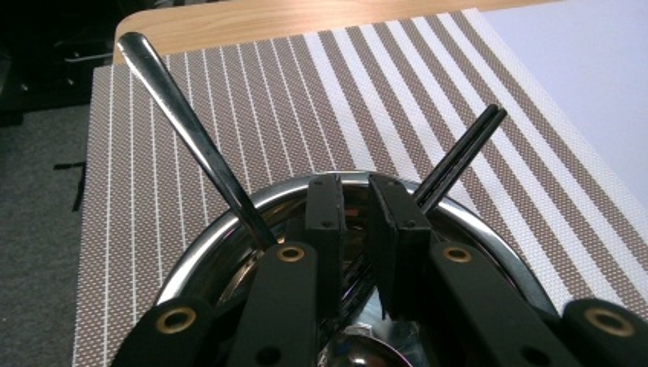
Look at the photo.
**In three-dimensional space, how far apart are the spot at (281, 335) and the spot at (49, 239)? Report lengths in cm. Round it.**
Approximately 107 cm.

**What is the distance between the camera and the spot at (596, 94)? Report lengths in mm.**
Approximately 231 mm.

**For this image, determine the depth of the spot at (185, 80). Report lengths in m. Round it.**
Approximately 0.23 m.

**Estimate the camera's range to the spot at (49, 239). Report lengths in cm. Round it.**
Approximately 85 cm.

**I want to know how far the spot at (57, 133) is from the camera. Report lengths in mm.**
Approximately 1017 mm.

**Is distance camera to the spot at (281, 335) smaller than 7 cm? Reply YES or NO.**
YES.

